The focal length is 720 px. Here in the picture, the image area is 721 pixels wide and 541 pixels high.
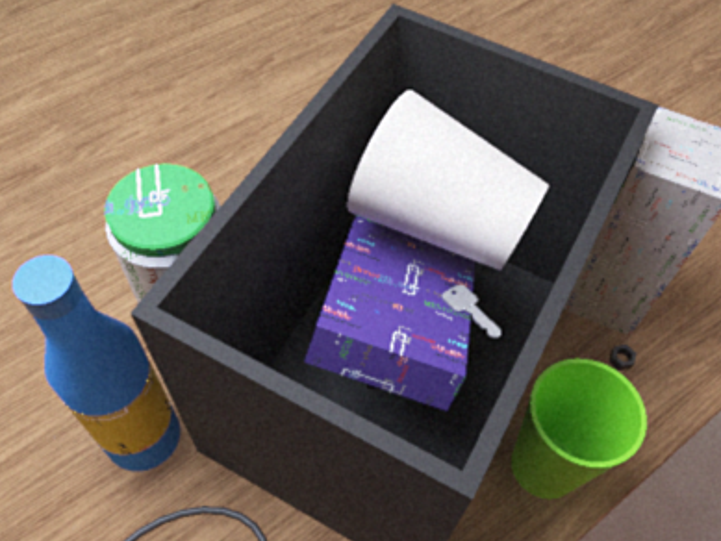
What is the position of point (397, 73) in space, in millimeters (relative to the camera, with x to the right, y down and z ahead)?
(29, -153, 564)

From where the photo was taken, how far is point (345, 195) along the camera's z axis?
0.591m

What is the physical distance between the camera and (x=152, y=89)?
0.783m

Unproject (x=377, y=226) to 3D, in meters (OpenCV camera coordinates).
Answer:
(0.012, -0.032, 0.536)

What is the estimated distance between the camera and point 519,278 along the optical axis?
2.168 feet

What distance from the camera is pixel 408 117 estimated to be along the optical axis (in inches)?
17.74

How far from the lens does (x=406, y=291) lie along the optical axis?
0.484 metres

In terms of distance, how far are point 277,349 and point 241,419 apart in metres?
0.176

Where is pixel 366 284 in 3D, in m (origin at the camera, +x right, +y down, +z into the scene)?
(0.004, 0.009, 0.478)

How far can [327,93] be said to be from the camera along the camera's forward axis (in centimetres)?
47.6

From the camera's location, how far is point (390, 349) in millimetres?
435

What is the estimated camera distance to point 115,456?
528 mm

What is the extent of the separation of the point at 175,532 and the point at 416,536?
202 mm

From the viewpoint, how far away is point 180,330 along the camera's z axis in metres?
0.376
